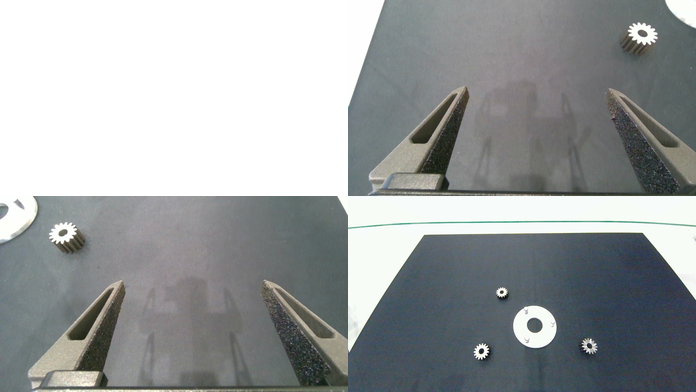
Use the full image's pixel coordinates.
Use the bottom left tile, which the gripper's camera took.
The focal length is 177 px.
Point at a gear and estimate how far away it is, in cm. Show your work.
Position in the image: (67, 237)
Endpoints: (58, 247), (76, 227)
Size in pixels = √((76 - 58)² + (247 - 227)²) = 27 px
Actual size ≈ 4.1 cm
Depth = focal length × actual size / size in pixels = 177 × 4.1 / 27 = 26.9 cm
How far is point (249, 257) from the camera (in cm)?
26.9
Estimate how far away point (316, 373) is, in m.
0.073
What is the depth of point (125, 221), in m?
0.307
